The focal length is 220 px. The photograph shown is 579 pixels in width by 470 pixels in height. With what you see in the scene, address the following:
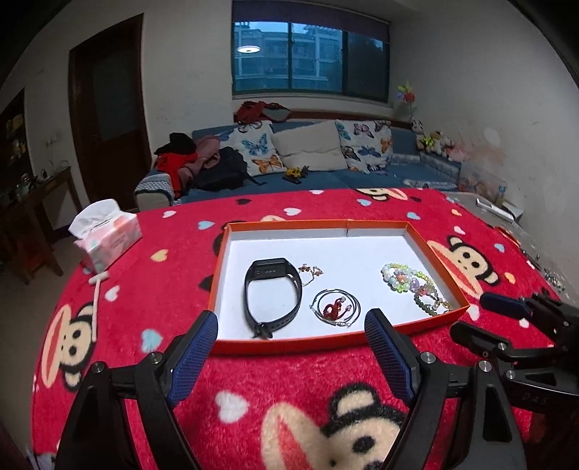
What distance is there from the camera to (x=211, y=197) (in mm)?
1278

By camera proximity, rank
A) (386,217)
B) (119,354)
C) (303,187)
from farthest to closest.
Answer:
(303,187) → (386,217) → (119,354)

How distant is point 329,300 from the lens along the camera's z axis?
0.255 m

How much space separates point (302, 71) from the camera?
2.026 metres

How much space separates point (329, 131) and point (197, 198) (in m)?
1.223

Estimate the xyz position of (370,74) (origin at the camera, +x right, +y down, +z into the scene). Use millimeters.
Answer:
(1076, -2387, 2148)

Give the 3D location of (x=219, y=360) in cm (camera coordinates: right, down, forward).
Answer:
(-7.0, 10.7, 19.3)

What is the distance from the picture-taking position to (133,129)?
152.3 centimetres

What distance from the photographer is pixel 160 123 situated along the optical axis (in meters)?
1.466

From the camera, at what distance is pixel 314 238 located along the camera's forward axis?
349mm

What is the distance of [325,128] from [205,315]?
6.349 feet

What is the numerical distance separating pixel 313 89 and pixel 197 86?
4.848ft

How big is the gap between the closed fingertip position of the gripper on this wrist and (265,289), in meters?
0.140

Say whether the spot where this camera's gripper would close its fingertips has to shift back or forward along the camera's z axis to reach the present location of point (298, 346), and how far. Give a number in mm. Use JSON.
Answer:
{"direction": "forward", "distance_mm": 61}

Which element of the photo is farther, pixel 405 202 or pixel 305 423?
pixel 405 202

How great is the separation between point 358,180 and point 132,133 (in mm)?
2123

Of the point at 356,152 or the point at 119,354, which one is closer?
the point at 119,354

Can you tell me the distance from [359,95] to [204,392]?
10.664 ft

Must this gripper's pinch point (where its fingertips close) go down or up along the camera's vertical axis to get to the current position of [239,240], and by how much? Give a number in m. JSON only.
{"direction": "up", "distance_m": 0.051}

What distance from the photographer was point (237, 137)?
152.9 cm

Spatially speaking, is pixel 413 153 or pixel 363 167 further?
pixel 413 153

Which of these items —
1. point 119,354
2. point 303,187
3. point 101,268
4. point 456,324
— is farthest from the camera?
point 303,187

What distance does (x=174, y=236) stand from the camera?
36.3cm

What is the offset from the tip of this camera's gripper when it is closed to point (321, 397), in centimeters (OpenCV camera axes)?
(2.8, 9.5, 3.5)

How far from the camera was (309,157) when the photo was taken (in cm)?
168.1

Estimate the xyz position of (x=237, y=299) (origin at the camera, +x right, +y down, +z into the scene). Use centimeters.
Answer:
(-6.1, 5.6, 25.2)

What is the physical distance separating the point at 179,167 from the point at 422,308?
1.429 m
